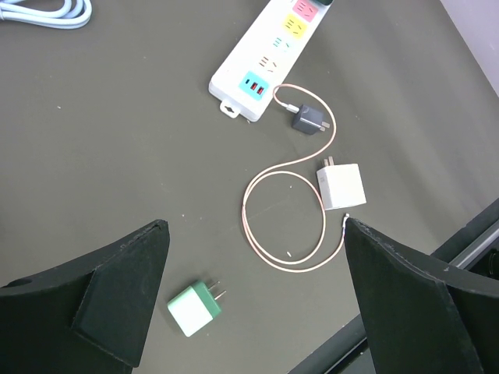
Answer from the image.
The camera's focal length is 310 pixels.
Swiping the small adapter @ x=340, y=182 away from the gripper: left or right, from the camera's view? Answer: right
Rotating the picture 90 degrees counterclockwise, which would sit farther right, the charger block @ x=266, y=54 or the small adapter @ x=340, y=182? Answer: the small adapter
